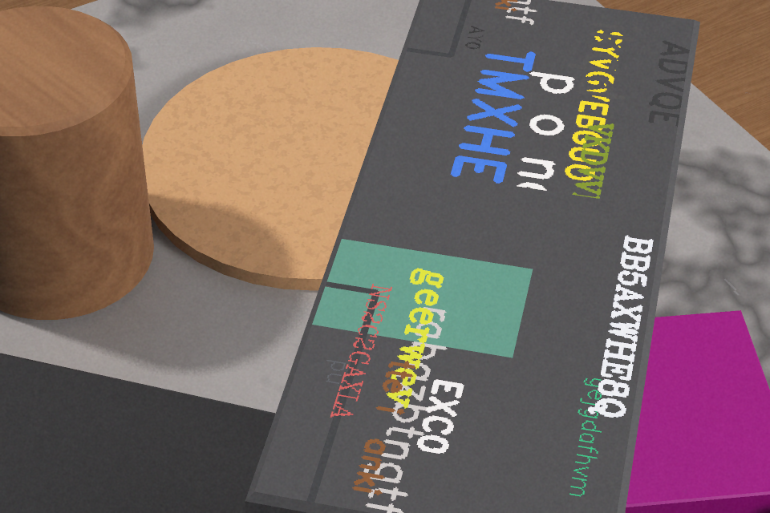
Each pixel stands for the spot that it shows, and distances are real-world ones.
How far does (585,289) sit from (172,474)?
19.2cm

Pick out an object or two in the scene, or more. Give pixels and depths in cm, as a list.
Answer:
- coaster (265, 160): 45.9 cm

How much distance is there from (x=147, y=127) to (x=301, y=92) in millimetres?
43

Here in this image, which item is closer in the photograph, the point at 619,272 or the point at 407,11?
the point at 619,272

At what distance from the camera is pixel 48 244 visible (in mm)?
404

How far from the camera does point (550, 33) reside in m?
0.235

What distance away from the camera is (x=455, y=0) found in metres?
0.240

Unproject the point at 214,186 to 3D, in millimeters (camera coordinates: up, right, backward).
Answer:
(18, -44, -452)

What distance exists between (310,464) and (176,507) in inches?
7.57

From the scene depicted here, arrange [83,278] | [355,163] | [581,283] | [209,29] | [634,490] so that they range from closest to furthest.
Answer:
[581,283], [634,490], [83,278], [355,163], [209,29]

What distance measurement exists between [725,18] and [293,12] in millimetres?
1114

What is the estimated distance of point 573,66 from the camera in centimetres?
23.0

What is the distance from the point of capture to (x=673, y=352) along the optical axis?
37.9 centimetres

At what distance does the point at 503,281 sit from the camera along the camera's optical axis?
201 mm

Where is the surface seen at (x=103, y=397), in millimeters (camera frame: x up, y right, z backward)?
(-31, -62, -390)

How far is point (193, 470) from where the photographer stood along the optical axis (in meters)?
0.375

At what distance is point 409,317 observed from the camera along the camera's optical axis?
7.75 inches

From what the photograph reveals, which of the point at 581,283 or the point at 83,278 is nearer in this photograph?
the point at 581,283
